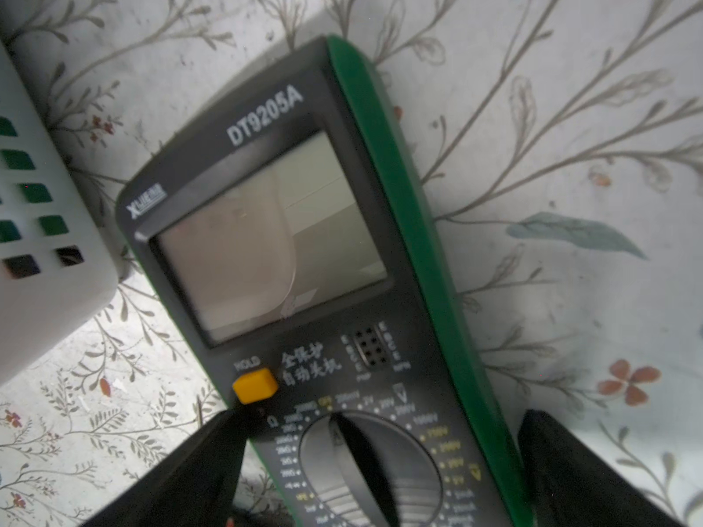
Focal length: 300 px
What lateral correction lines the TCP up with the green multimeter near <273, 216>? In m, please. Just the number. Positive means right.
Answer:
-0.032
Distance and direction, both horizontal and vertical, from the gripper's aim to the white perforated basket near <44, 264>? In m, please. Just the number. Use signs: + is right and down.
Answer:
-0.112, -0.043
What distance along the pointing axis separates the jaws from the white perforated basket near <44, 264>? In m, please. Just the number.
Answer:
0.022
